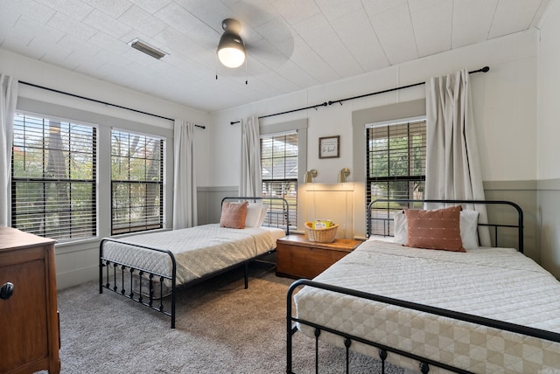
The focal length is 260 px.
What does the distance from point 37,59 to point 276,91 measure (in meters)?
2.92

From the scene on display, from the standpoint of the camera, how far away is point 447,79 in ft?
9.04

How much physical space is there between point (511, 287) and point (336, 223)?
2171mm

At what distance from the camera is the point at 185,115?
4629 mm

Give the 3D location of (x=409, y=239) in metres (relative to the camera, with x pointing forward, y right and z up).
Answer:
(2.50, 1.27, -0.52)

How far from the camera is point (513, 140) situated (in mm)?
2553

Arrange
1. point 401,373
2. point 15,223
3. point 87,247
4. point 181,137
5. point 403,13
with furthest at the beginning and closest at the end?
point 181,137, point 87,247, point 15,223, point 403,13, point 401,373

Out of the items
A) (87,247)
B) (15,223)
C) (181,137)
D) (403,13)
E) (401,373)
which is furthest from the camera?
(181,137)

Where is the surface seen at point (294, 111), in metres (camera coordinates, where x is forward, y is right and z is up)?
(3.97, 0.22, 1.17)

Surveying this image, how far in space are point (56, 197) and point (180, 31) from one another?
8.41 feet

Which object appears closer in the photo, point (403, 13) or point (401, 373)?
point (401, 373)

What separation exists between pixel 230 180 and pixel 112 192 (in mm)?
1835

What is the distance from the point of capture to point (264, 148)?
14.3 ft

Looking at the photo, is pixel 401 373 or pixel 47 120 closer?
pixel 401 373

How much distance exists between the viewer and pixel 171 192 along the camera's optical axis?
172 inches

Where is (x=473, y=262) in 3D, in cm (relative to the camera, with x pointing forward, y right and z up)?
(197, 149, -58)

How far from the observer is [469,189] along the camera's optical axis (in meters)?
2.61

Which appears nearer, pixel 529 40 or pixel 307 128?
pixel 529 40

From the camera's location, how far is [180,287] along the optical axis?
2289mm

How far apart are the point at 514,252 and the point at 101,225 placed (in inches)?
185

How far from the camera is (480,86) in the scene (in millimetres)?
2682

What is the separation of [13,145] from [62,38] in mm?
1342

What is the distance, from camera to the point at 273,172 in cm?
424
